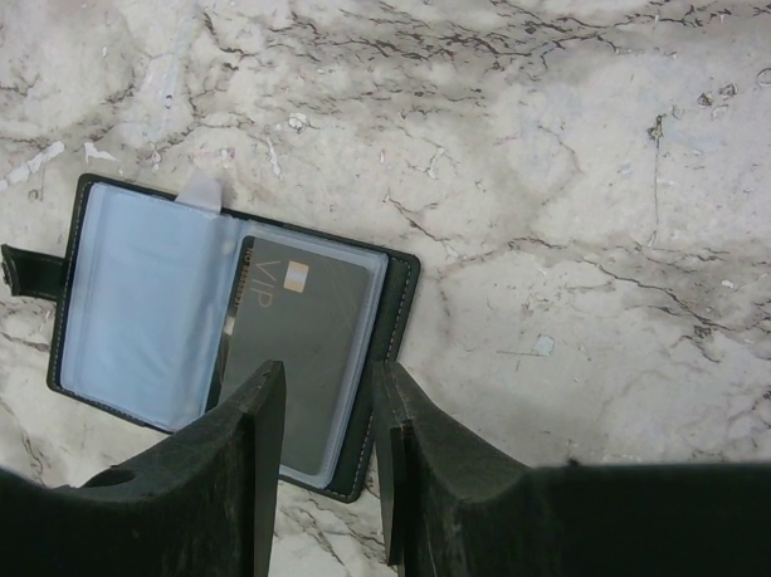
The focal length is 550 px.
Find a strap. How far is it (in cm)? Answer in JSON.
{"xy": [34, 270], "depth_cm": 23.5}
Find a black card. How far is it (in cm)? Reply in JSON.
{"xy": [297, 302], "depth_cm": 21.3}
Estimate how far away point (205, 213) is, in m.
0.22
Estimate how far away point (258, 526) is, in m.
0.11
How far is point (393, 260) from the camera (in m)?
0.21
